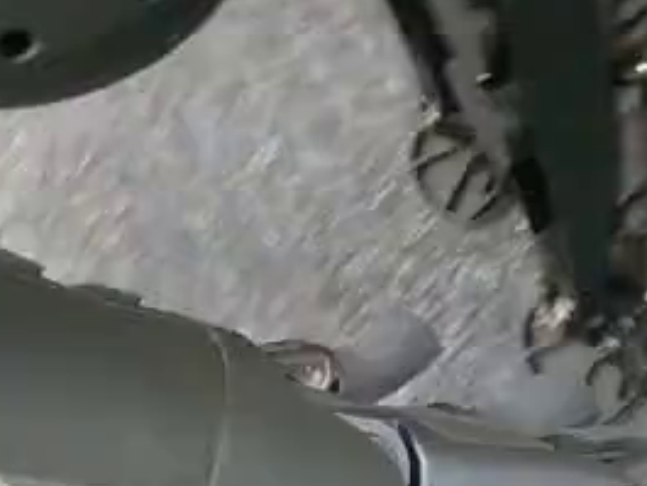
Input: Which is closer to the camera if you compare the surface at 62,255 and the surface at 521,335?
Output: The surface at 521,335
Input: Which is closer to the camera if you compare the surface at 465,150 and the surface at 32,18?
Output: The surface at 32,18
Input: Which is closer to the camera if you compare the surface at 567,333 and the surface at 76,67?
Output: The surface at 76,67
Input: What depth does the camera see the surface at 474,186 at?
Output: 74.7 centimetres
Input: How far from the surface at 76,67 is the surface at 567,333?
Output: 44.9 centimetres
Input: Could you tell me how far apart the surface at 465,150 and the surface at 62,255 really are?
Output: 42.0 centimetres
